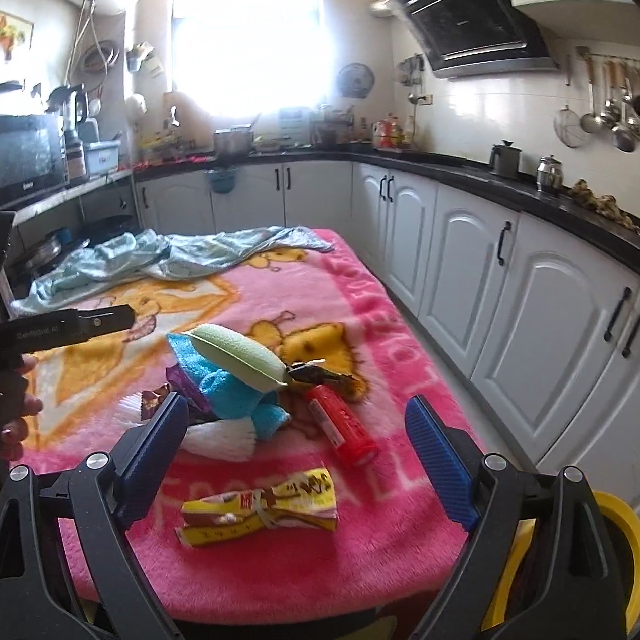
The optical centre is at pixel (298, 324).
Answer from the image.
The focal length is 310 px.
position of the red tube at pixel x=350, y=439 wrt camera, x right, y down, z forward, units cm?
(4.6, 10.5, 24.8)

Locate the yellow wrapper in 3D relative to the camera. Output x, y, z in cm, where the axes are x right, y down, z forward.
(0.5, 13.9, 20.3)

